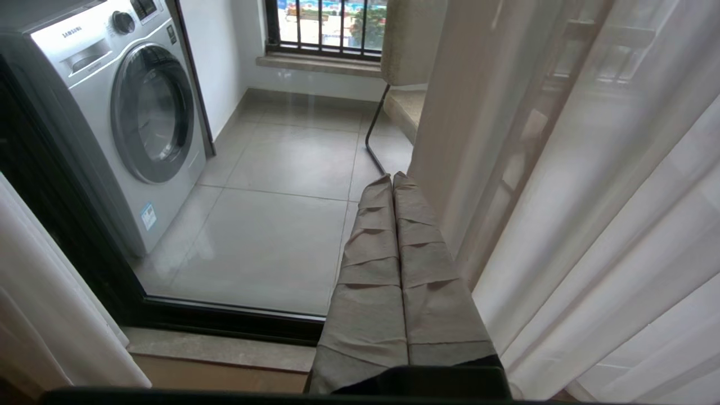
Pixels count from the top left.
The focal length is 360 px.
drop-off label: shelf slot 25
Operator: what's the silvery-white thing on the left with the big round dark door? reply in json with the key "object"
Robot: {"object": "washing machine"}
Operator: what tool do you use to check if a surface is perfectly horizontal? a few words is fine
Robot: a spirit level
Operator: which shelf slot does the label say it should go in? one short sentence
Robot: it should go in shelf slot 25.
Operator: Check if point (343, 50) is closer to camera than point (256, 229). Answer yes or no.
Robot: No
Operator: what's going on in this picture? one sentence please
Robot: a gripper with grey, ridged fingers points toward a small tiled area with a washing machine on the left, a barred window at the back and pale curtains on both sides.
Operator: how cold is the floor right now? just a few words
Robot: can't tell from a photo
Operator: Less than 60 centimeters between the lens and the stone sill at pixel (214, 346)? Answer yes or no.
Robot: No
